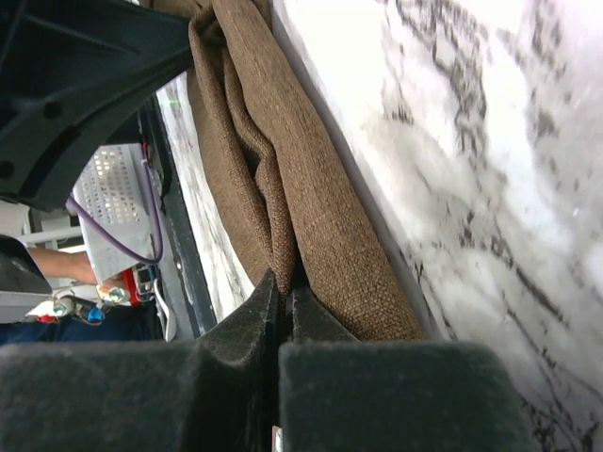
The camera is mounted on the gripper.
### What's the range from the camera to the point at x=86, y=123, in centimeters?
17.9 cm

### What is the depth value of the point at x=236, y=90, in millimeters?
156 mm

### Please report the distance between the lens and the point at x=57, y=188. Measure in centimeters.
18.7 cm

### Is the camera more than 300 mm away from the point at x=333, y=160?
nope

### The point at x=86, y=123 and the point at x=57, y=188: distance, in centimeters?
3.8 cm

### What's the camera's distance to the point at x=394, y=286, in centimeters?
10.6 cm

